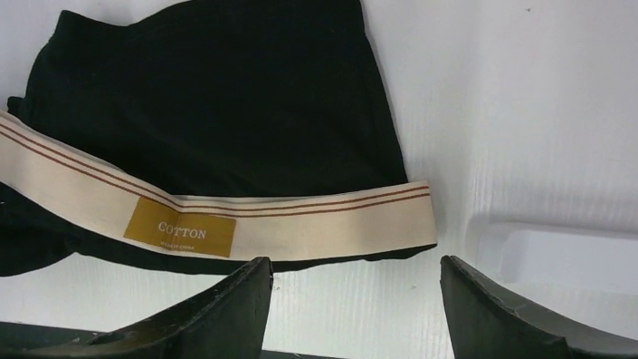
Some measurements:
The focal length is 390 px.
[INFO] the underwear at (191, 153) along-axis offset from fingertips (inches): 4
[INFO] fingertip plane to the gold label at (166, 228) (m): 0.05
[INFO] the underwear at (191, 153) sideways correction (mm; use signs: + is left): 97
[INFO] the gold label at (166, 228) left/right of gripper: left
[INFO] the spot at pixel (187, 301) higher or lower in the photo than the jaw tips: lower
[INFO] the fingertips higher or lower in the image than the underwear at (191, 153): lower
